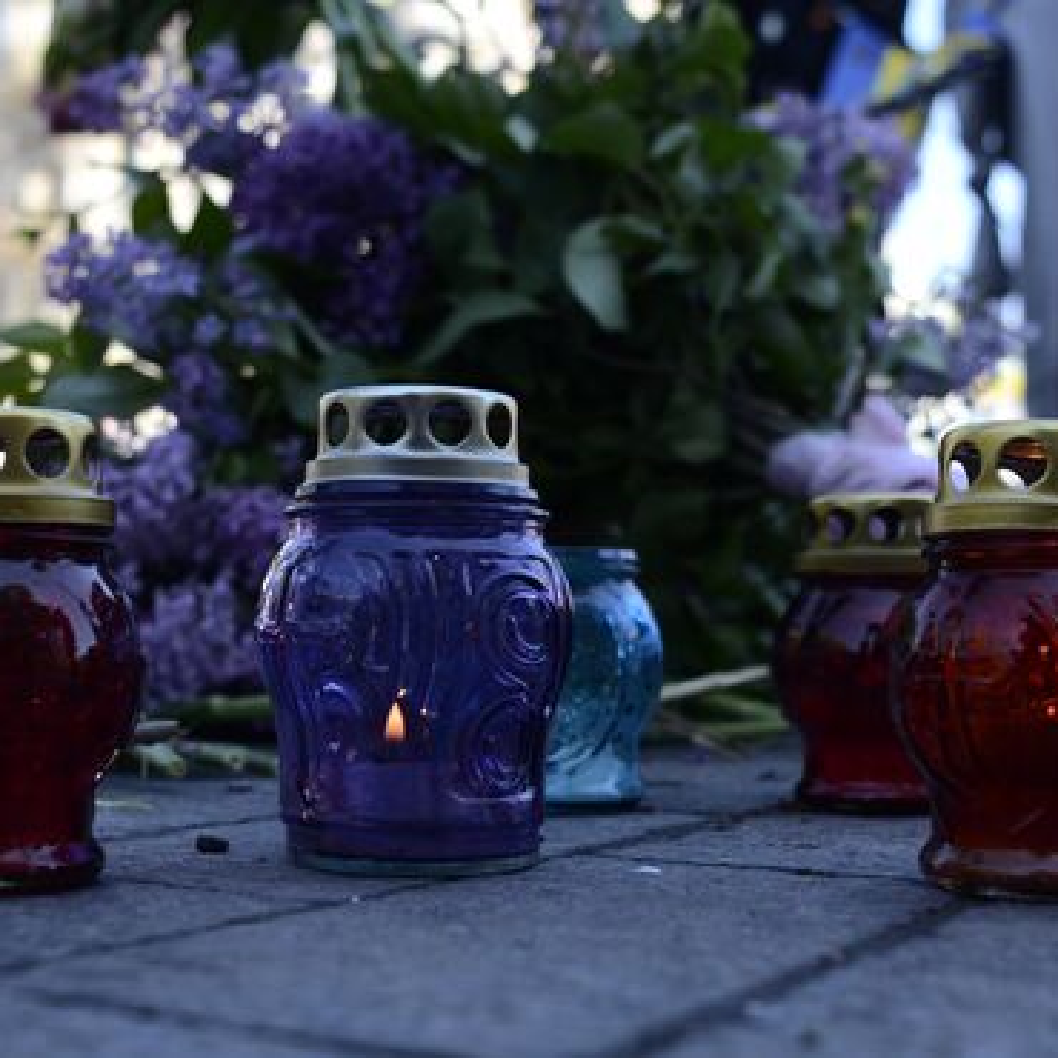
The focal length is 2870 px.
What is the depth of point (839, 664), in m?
0.971
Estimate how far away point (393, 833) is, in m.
0.795
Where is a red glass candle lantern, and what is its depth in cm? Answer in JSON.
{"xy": [1050, 667], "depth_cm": 76.6}
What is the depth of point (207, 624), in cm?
113.6
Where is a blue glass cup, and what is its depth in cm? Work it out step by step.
Location: (413, 639)
Opposite edges: (413, 873), (418, 387)
Size in the image = √((418 - 413)² + (873 - 387)²) = 486 px
Physical size ≈ 13.6 cm
Depth = focal length · physical size / size in the image = 2870 · 13.6 / 486 = 80.3 cm
